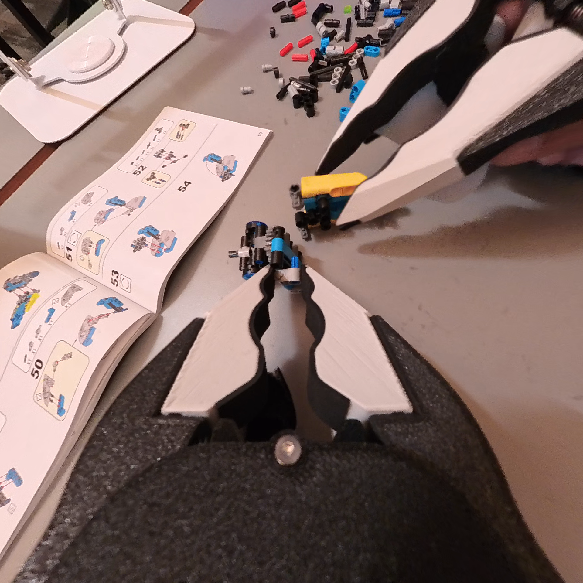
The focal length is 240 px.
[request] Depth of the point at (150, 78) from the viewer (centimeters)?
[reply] 27.4 cm
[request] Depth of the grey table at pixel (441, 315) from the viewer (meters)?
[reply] 0.149 m
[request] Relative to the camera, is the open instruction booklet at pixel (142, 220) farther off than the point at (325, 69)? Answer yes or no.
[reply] No
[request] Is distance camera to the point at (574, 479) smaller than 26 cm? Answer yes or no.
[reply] Yes
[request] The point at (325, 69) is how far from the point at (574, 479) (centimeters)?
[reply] 33.3 cm
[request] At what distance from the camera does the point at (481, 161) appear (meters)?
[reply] 0.098 m
